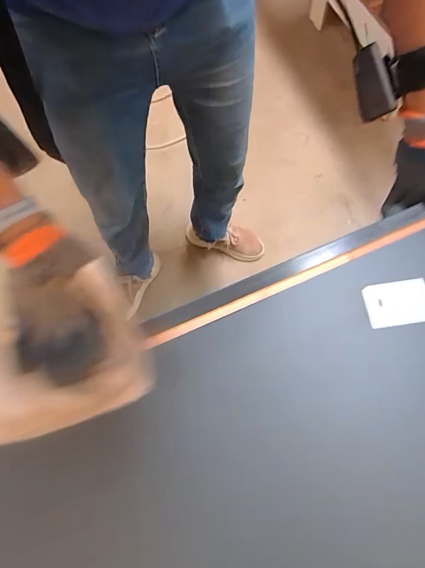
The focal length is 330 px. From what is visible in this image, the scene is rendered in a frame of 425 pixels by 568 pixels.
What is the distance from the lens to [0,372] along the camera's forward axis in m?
0.319

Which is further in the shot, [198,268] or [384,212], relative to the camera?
[198,268]

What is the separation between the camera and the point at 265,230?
1187 millimetres

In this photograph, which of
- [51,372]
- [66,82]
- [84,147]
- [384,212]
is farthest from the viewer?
[84,147]

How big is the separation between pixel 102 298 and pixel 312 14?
153.4 cm

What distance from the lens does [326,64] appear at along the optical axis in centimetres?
127.5

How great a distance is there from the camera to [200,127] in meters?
0.612

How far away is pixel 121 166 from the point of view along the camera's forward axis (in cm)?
59.2

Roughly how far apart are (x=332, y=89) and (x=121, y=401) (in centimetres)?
143.6

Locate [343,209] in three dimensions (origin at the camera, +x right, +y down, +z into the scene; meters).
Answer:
(0.473, -0.269, 1.148)

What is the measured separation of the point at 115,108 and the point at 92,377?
1.354 feet

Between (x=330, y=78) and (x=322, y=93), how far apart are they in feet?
0.213

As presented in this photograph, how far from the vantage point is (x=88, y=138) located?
0.527m

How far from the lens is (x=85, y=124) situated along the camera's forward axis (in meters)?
0.507

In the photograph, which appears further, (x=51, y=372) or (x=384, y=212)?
(x=384, y=212)

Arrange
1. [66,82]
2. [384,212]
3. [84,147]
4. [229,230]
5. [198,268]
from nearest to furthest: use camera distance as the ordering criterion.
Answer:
[384,212] → [66,82] → [84,147] → [229,230] → [198,268]

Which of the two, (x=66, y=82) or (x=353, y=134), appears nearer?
(x=66, y=82)

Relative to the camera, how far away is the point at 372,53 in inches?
12.33

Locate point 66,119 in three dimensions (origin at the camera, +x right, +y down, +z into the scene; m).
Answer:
(-0.220, -0.249, 0.493)

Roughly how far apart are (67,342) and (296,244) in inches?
37.43

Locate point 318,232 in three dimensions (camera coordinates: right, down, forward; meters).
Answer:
(0.377, -0.183, 1.132)

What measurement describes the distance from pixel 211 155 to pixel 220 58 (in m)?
0.185

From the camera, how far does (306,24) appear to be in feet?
4.157
